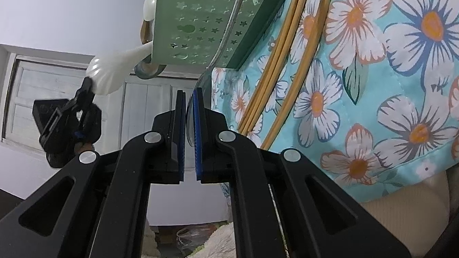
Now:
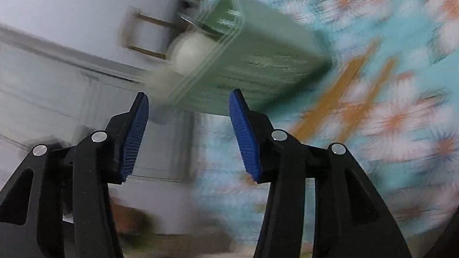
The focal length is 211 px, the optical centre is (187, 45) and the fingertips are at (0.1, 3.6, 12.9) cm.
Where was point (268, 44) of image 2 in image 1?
out of view
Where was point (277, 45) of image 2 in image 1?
out of view
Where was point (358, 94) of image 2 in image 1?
[313, 3]
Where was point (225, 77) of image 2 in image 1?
[183, 18]
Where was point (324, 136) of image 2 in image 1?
[294, 59]
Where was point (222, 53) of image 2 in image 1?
out of view
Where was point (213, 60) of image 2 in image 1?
[160, 1]
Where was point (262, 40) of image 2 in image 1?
out of view
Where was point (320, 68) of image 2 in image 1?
out of view
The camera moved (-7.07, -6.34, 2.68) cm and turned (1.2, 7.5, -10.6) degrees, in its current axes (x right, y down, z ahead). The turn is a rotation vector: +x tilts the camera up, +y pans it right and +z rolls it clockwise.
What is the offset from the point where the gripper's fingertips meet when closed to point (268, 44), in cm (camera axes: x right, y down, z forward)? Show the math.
Same point in image 1: out of view, so can't triangulate
Depth ≈ 17.0 cm
Right of the camera ≈ 6.9 cm
Down from the camera ≈ -0.1 cm
From the fingertips = (right, down, depth) - fingertips = (6.9, -0.1, 17.0) - (0.1, 3.6, 12.9) = (6.8, -3.7, 4.1) cm
Between the fingers? no
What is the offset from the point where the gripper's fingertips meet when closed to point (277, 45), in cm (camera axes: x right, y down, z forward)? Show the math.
Same point in image 1: out of view, so can't triangulate
Depth ≈ 17.1 cm
Right of the camera ≈ 7.9 cm
Down from the camera ≈ 0.0 cm
From the fingertips = (right, down, depth) - fingertips = (7.9, 0.0, 17.1) - (0.1, 3.6, 12.9) = (7.8, -3.6, 4.2) cm
Between the fingers? no
